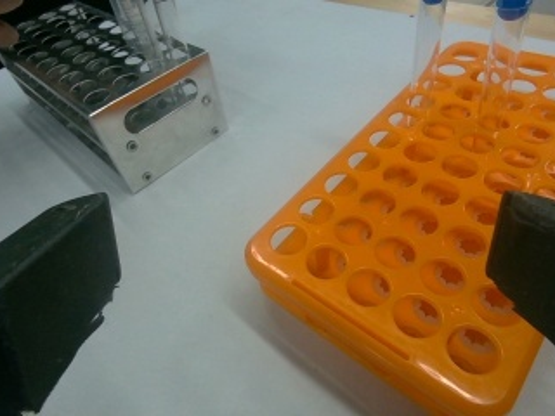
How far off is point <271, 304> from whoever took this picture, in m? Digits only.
0.217
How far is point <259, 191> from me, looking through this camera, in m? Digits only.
0.280
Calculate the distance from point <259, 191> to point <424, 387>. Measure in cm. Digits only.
17.6
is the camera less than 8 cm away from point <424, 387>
no
